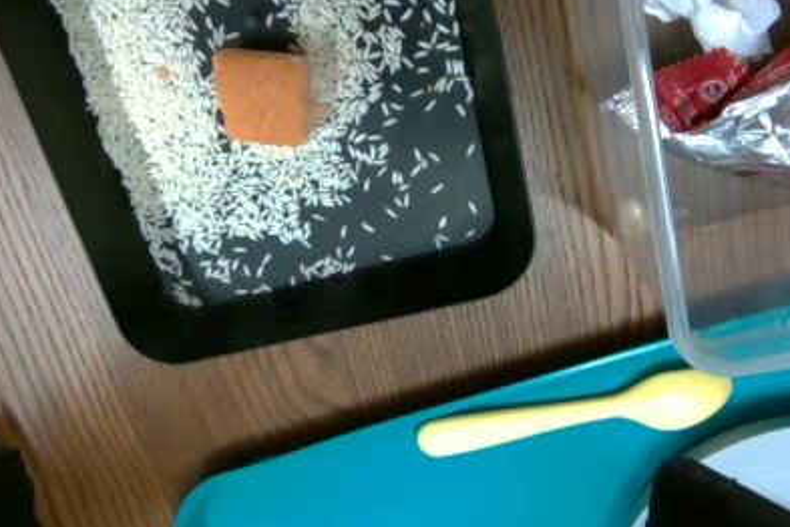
Only counting the approach direction, the black tray located at [175, 332] is forward of the fingertip plane by 19.5 cm.
To reach the orange cube located at [262, 79], the hand has to go left.
The remaining forward travel before the fingers are even with the orange cube located at [262, 79] is 19.7 cm.
